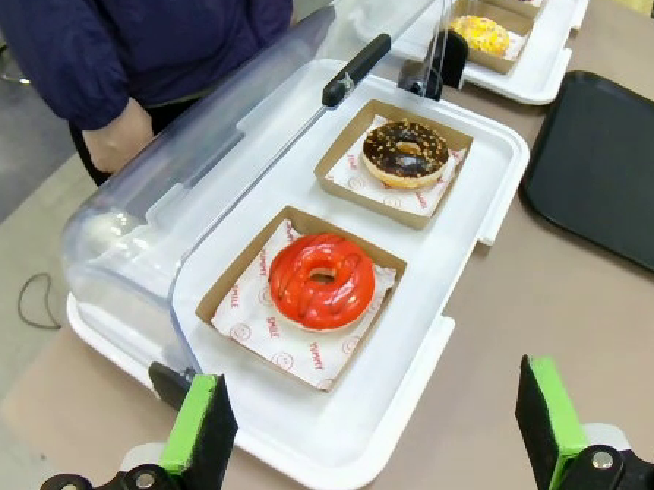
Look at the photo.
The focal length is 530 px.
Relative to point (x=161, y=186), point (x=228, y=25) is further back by 26.0 centimeters.
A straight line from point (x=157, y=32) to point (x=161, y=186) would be 30.2 centimeters long.
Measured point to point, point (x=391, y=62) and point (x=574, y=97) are 28.1 centimeters apart.
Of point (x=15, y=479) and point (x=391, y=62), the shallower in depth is point (x=391, y=62).
